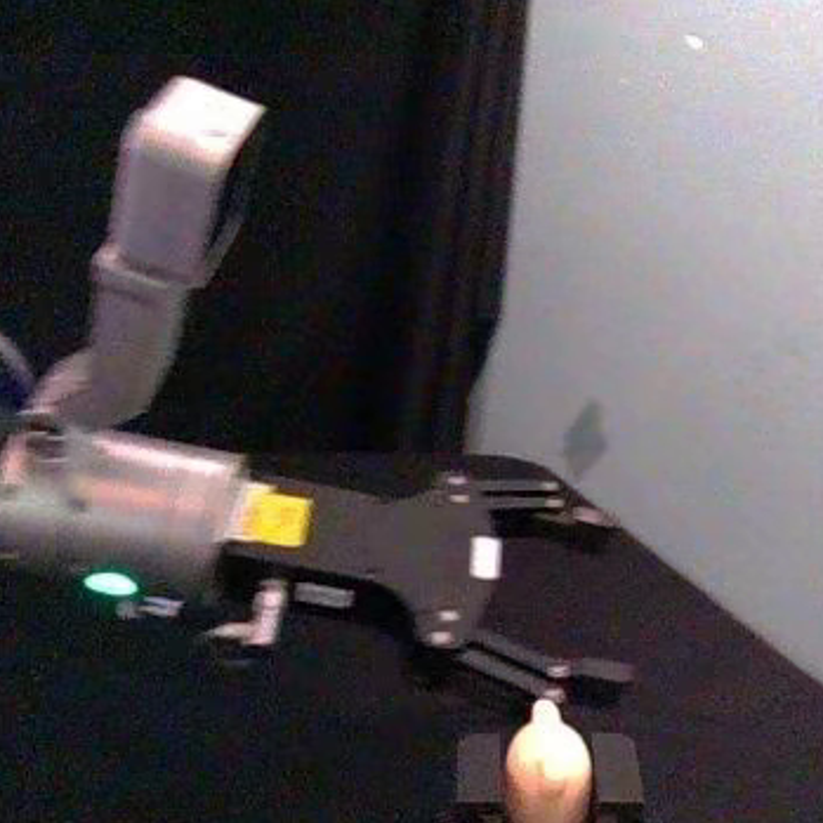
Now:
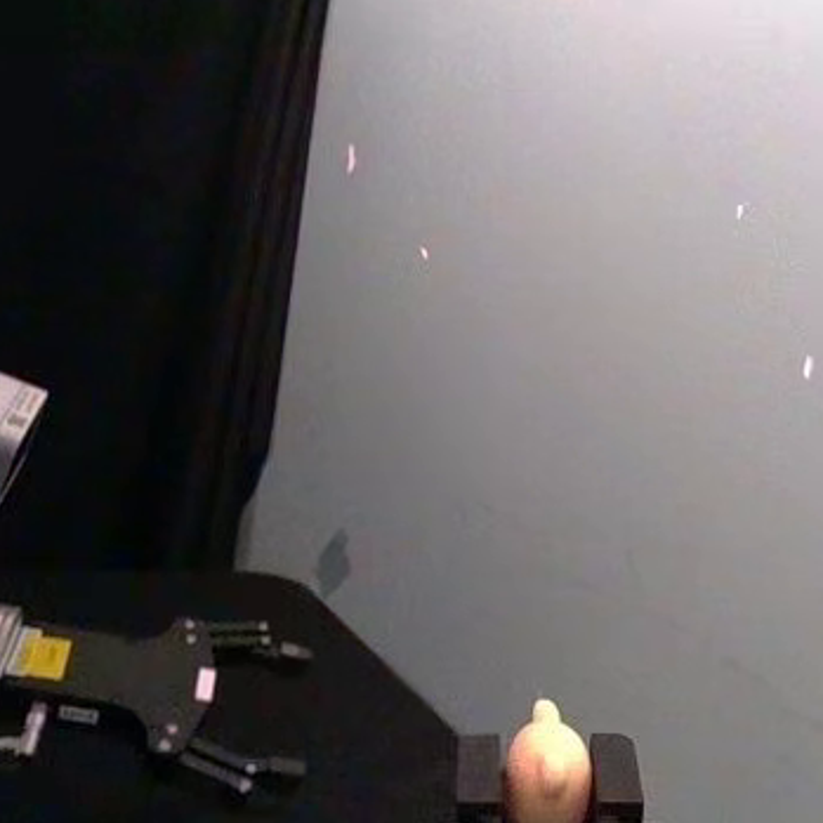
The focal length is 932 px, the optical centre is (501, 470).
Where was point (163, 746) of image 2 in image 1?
[438, 639]
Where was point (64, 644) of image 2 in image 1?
[301, 504]
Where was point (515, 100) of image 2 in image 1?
out of view
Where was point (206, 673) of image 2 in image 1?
[483, 544]
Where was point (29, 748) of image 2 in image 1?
[264, 638]
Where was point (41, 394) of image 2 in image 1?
[249, 109]
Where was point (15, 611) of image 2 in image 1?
[236, 460]
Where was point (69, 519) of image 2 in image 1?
[292, 407]
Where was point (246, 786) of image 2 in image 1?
[555, 692]
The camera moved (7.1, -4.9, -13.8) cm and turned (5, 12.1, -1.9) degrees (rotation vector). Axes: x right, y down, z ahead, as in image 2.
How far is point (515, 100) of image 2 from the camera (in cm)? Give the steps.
In image 1: out of view, so can't triangulate
Depth by eye ≈ 75.8 cm
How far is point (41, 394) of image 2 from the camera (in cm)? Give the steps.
In image 1: (249, 109)
Lens distortion: small
Without the rotation = (249, 109) rotated by (-5, -12.1, 1.9) degrees = (45, 163)
Shift in y = 163 - 394 = -231 px
Pixels from centre = 163 - 470 = -307 px
Depth = (focal length · move down - pixels from centre · move ahead) / shift = (932 · (-4.9) - (-307) · (-13.8)) / (-231) = (-4566.8 - 4236.6) / (-231) = -8803.4 / (-231) = 38.1 cm
